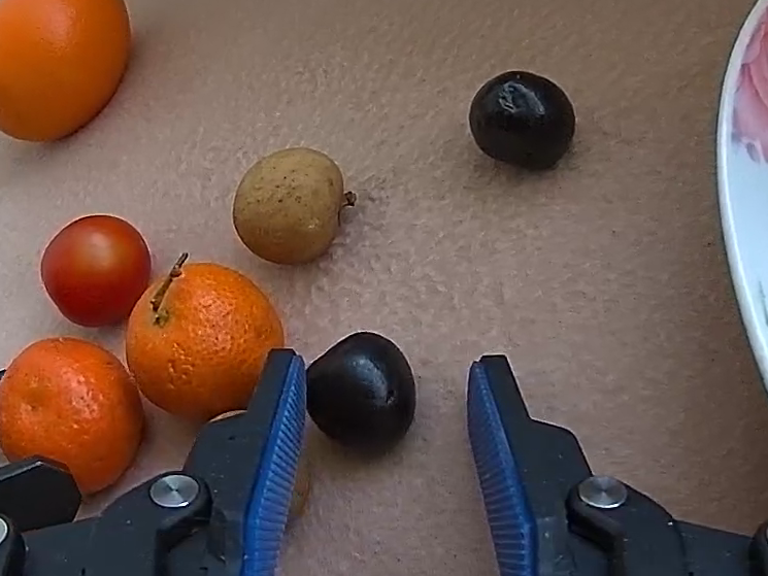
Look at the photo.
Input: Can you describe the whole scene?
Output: Several small round fruits, including orange citrus fruits, a red one that looks like a cherry tomato, a light brown one and two shiny black ones, are spread over a beige surface. A black gripper with blue ridged pads reaches in from the bottom, with one of the black fruits between its fingers. The edge of a white plate with a pink floral pattern shows on the right.
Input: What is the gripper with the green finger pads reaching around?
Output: The finger pads are blue, not green, and they are around a shiny black fruit.
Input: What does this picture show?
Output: A gripper with blue-padded fingers is positioned around a dark round fruit on a beige surface, with other small fruits and part of a floral plate nearby.
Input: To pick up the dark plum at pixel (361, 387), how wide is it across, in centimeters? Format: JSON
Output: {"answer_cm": 2.3}
